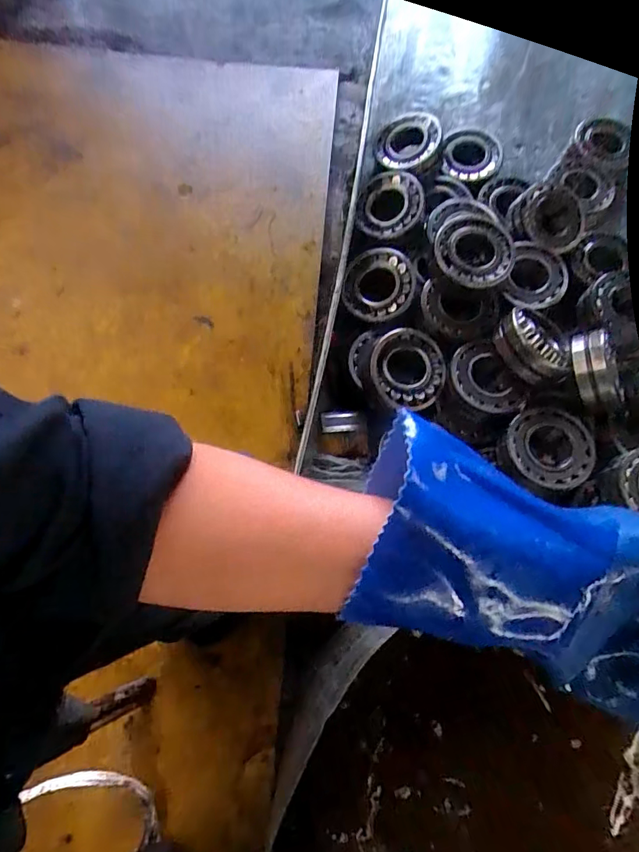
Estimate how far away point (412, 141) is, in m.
0.80
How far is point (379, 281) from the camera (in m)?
0.69
